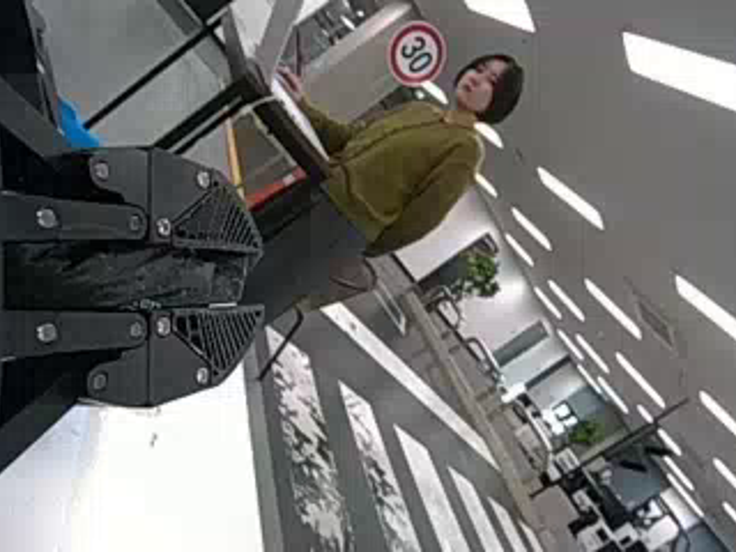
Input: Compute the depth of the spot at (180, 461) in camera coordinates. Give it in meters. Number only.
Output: 0.50
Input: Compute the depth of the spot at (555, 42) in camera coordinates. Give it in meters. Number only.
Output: 3.78
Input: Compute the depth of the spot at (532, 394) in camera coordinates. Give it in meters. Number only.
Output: 7.77
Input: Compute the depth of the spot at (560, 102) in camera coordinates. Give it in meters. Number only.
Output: 4.28
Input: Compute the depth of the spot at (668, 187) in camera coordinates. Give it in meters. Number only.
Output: 3.53
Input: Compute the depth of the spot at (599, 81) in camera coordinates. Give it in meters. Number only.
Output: 3.54
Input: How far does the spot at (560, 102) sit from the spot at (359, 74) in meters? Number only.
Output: 2.74
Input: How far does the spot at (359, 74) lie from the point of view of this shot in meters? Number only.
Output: 6.14
